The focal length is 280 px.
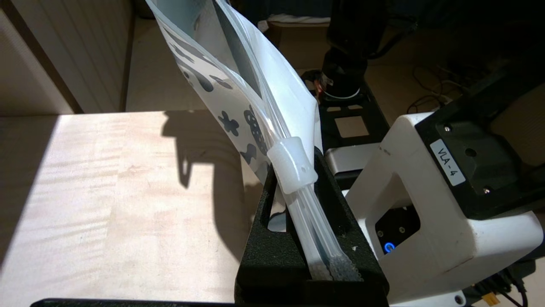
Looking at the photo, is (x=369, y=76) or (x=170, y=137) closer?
(x=170, y=137)

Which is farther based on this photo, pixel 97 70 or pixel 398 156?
pixel 97 70

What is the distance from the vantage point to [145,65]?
1474 millimetres

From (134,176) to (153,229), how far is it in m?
0.065

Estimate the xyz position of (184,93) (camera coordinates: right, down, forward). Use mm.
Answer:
(-446, -323, 1400)

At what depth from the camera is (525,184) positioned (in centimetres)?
17.8

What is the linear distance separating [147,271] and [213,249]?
0.059m

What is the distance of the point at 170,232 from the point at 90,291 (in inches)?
2.97

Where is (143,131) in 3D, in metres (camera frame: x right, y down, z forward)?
(-0.151, -0.031, 0.323)

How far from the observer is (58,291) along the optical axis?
0.734 feet

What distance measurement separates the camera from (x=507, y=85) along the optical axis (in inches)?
8.17

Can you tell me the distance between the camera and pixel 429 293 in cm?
33.2

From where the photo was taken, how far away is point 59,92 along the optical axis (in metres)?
0.299

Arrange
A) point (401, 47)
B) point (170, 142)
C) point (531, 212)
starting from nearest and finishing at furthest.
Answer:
point (531, 212)
point (170, 142)
point (401, 47)

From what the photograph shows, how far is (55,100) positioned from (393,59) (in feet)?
5.856

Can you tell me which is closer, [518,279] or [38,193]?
[38,193]

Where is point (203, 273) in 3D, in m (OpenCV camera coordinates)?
(-0.061, 0.102, 0.243)

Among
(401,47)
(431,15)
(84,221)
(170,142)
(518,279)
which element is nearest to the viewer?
(84,221)

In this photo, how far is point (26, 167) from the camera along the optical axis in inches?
11.09

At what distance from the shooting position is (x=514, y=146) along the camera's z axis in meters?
0.222

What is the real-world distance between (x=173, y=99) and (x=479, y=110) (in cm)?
134.2

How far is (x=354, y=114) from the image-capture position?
0.567 m

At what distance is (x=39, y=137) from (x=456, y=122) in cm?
41.9
